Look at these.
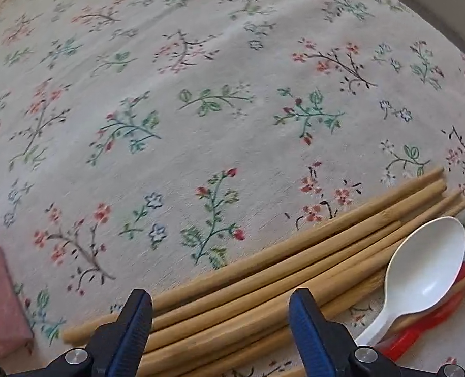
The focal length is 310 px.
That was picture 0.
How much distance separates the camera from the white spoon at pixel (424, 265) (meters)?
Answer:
The camera is 0.131 m from the white spoon at pixel (424, 265).
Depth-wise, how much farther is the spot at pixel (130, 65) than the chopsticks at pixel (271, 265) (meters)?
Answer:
by 0.062 m
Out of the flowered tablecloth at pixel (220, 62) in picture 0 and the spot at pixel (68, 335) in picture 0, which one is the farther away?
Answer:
The flowered tablecloth at pixel (220, 62) in picture 0, by depth.
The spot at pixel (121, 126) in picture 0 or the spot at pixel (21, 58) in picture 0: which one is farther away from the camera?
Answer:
I'd go with the spot at pixel (21, 58) in picture 0.
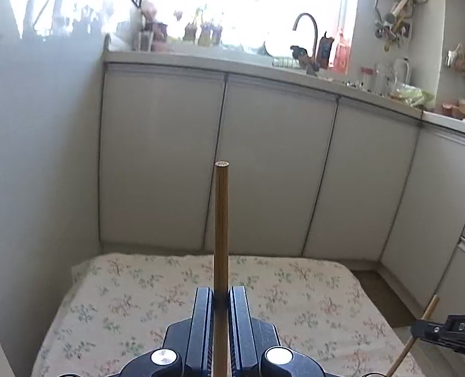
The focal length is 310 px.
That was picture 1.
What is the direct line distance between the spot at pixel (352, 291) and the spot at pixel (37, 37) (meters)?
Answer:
My estimate is 0.842 m.
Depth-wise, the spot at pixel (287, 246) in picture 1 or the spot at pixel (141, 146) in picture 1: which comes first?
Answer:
That's the spot at pixel (141, 146) in picture 1.
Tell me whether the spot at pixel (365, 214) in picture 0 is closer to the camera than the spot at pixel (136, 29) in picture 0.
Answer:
yes
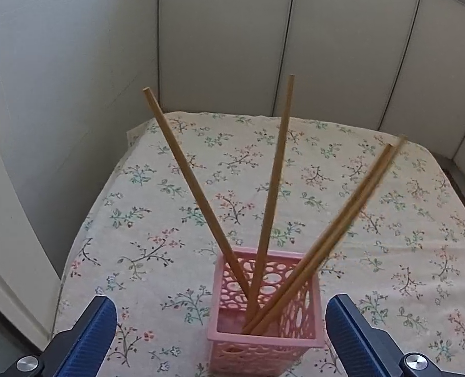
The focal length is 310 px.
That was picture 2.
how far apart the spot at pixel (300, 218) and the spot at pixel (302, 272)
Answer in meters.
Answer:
About 0.200 m.
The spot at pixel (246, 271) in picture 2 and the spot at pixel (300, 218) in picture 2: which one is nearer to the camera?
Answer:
The spot at pixel (246, 271) in picture 2 is closer.
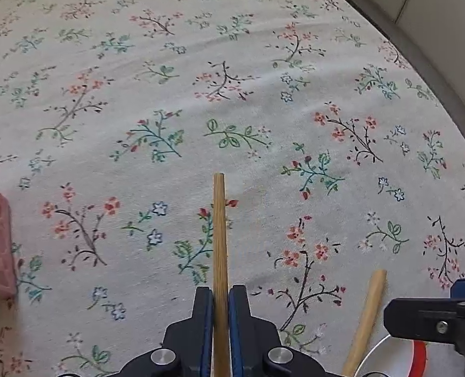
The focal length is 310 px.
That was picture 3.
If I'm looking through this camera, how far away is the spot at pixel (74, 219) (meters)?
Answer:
I'd say 0.178 m.
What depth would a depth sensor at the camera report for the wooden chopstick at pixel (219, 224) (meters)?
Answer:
It's about 0.139 m away.
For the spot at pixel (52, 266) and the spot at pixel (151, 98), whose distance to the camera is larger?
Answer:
The spot at pixel (151, 98) is farther.
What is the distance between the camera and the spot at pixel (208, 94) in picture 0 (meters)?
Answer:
I'd say 0.191 m.
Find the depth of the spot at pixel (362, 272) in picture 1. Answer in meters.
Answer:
About 1.344 m from the camera.
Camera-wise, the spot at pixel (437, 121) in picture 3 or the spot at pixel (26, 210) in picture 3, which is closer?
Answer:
I'd say the spot at pixel (26, 210) in picture 3.
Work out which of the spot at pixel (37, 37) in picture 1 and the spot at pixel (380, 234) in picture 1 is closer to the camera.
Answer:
The spot at pixel (37, 37) in picture 1, I think.
